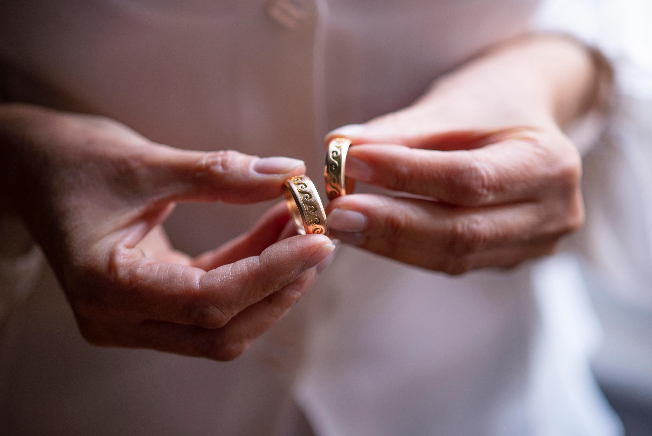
Prompt: Checking: how far is the gold ring located at x=337, y=169 from the point at x=46, y=132?
1) 57 mm
2) 112 mm
3) 220 mm
4) 29 mm
Response: 2)

Prompt: Estimate depth: the gold ring located at x=337, y=169.
1) 175 mm
2) 82 mm
Response: 1)

Prompt: Let me know the depth of the point at x=187, y=100.
1) 485 mm
2) 230 mm
3) 334 mm
Response: 2)

Prompt: Is the gap between the camera and the point at x=46, y=132 smaller than 100 mm?
1) No
2) Yes
Response: 1)

